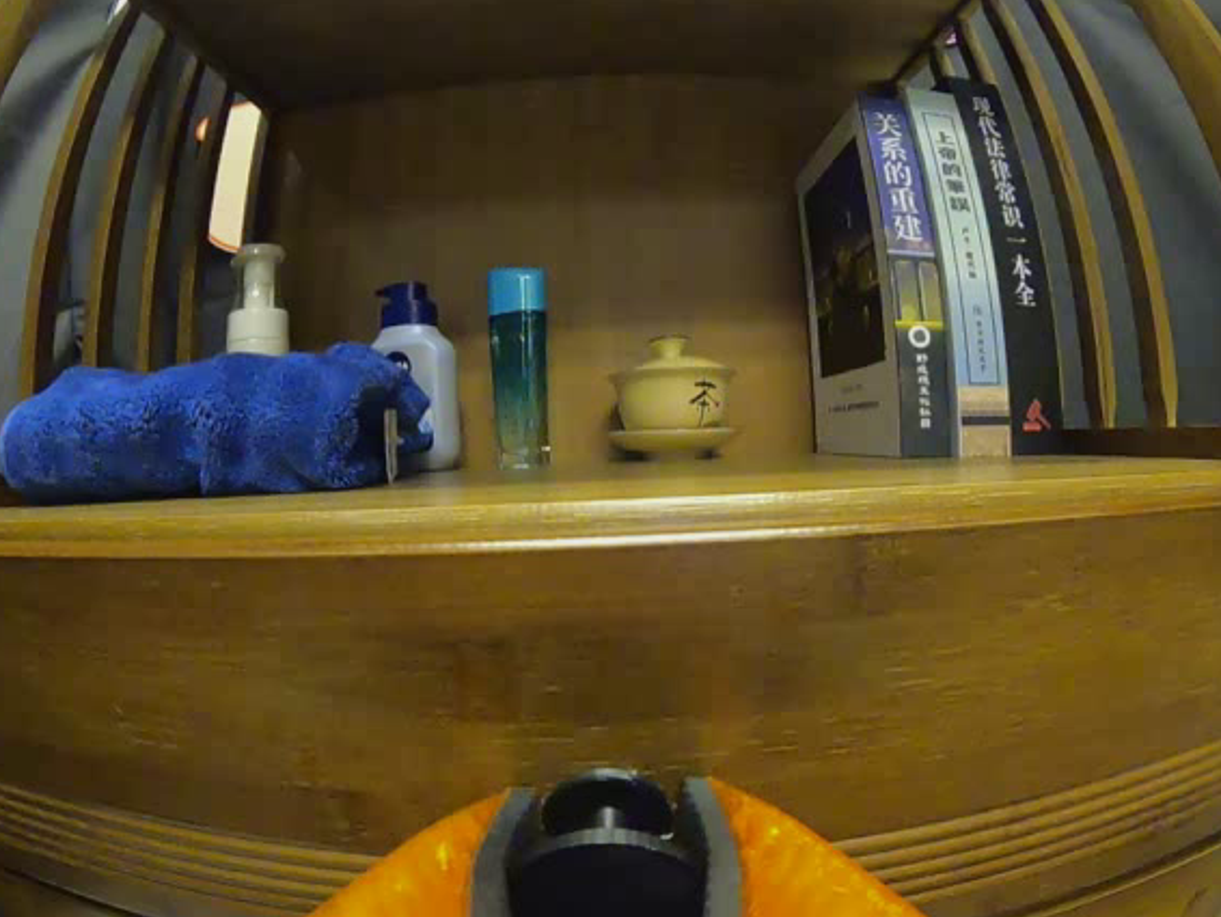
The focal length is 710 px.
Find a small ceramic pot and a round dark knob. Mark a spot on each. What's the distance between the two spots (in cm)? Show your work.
Small ceramic pot: pixel (671, 387), depth ≈ 43.8 cm
Round dark knob: pixel (605, 879), depth ≈ 10.6 cm
Difference across the image ≈ 17.0 cm
Depth difference = 43.8 − 10.6 = 33.2 cm
Total distance = √(difference across the image² + depth difference²) = √(17.0² + 33.2²) = 37.3 cm
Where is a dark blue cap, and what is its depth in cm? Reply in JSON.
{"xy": [404, 300], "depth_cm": 44.5}
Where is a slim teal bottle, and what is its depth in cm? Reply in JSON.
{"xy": [518, 279], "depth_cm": 43.3}
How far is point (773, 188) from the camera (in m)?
0.507
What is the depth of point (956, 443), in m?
0.350
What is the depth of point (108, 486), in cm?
23.6
